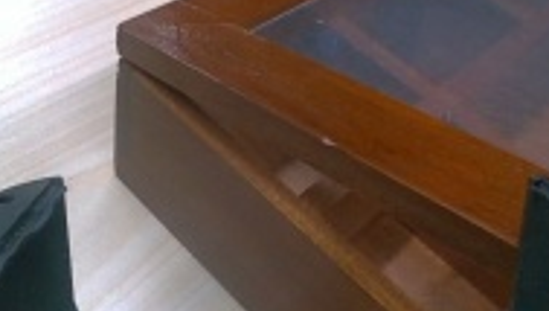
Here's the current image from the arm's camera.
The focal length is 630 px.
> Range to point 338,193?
roughly 6 in
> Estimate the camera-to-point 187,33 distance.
roughly 7 in
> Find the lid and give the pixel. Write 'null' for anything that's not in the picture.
428,138
